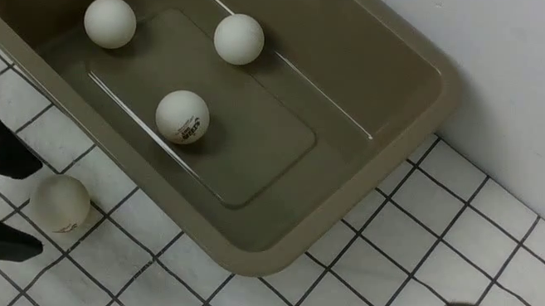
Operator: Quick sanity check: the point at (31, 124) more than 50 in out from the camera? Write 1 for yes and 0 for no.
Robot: 0
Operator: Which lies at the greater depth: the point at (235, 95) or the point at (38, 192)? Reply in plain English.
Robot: The more distant is the point at (235, 95).
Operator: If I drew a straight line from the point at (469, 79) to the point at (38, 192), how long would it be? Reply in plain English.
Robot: Just about 12.4 in.
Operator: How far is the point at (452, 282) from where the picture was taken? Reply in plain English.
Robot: Estimated at 21.8 in.
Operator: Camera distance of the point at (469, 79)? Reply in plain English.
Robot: I'd estimate 22.0 in.
